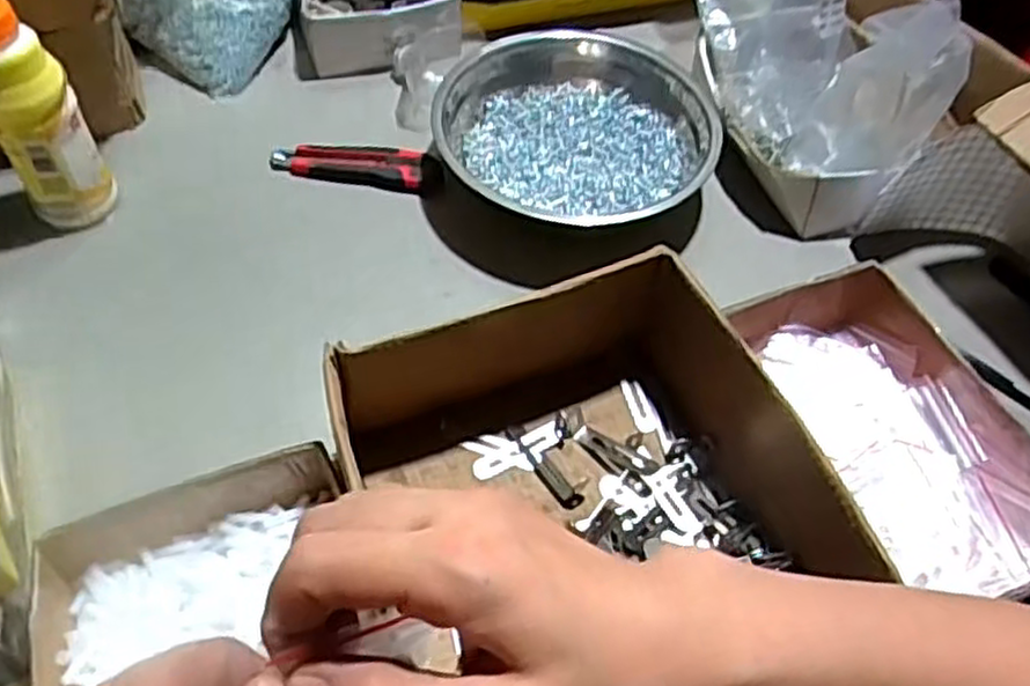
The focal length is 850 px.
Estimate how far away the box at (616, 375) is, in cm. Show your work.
Edge pixels: (333, 443), (856, 505)
True size parallel to the image plane ≈ 32.9 cm
Apparent size = √((856 − 333)² + (505 − 443)²) = 527 px
Depth = focal length × true size / apparent size = 850 × 32.9 / 527 = 53.1 cm
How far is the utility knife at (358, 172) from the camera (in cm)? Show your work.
Edge pixels: (274, 151), (428, 173)
True size parallel to the image plane ≈ 14.5 cm
Apparent size = √((428 − 274)² + (173 − 151)²) = 156 px
Depth = focal length × true size / apparent size = 850 × 14.5 / 156 = 79.0 cm
